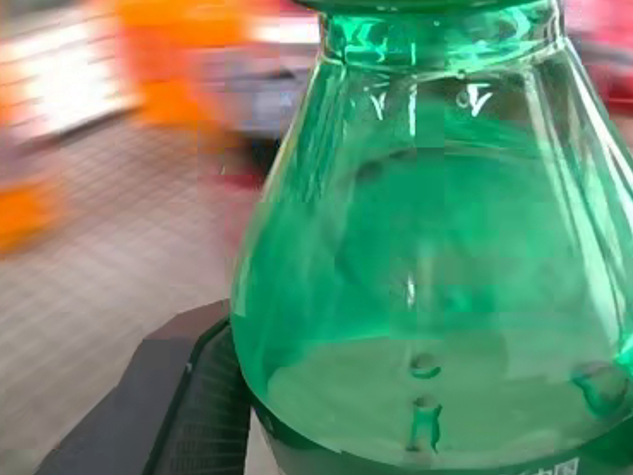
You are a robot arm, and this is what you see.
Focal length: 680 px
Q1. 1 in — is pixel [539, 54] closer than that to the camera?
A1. No.

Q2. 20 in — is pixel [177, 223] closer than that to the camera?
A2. Yes.

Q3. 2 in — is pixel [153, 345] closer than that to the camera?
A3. No.

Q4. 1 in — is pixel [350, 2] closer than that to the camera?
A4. No.

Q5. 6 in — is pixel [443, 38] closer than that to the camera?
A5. Yes.

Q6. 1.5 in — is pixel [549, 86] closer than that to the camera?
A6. No.

